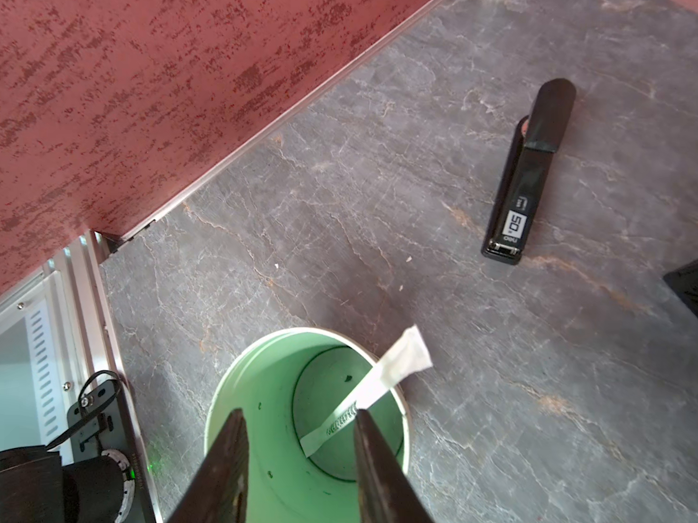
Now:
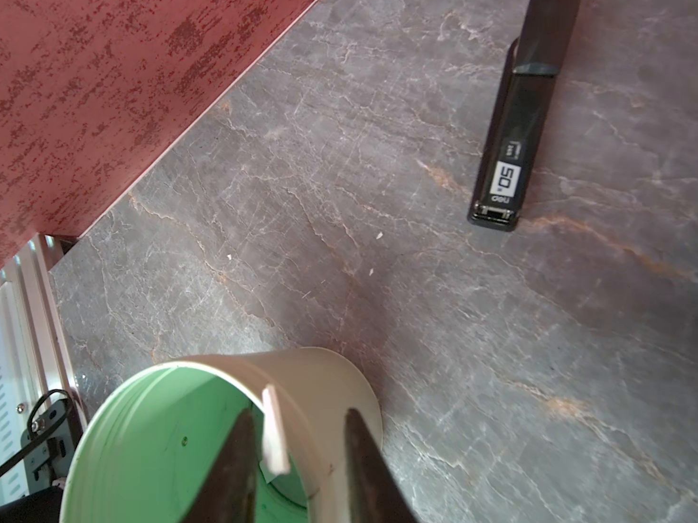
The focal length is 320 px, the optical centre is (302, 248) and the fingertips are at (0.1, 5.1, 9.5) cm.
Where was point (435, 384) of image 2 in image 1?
[451, 381]
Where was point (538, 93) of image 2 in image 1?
[542, 164]
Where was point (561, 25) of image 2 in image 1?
[560, 116]
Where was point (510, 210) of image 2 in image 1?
[517, 248]
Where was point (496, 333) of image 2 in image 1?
[501, 343]
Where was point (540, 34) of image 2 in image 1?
[544, 120]
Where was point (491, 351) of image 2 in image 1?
[497, 357]
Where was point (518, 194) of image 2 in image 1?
[523, 237]
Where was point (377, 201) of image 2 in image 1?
[407, 231]
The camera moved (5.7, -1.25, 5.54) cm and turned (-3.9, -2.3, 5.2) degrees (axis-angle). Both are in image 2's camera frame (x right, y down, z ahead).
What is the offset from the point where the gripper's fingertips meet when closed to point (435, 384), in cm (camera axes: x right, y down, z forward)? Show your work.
Match in image 1: (451, 381)
Lens distortion: small
With the camera's turn undone = (451, 381) rotated by (3.9, 2.3, -5.2) degrees = (474, 344)
Shift in y = 344 - 384 = -40 px
Pixels from centre = 344 - 248 = 96 px
Depth = (focal length * move down - pixels from centre * move ahead) / shift = (320 * (-1.25) - 96 * 5.54) / (-40) = (-400 - 531.84) / (-40) = -931.84 / (-40) = 23.3 cm
Right of the camera: about 9.7 cm
Down from the camera: about 9.2 cm
From the fingertips = (right, down, depth) - fingertips = (9.7, 9.2, 23.3) - (0.1, 5.1, 9.5) = (9.6, 4.1, 13.8) cm
If I closed now, would that point be between the fingertips? no
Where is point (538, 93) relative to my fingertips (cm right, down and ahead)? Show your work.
Match in image 1: (542, 164)
Lens distortion: small, but non-square pixels can throw off triangulation
Depth by eye: about 20.0 cm
Right of the camera: about 14.8 cm
Down from the camera: about -9.1 cm
From the fingertips = (right, down, depth) - fingertips = (14.8, -9.1, 20.0) - (0.1, 5.1, 9.5) = (14.7, -14.2, 10.5) cm
If I closed now, would that point be between the fingertips? no
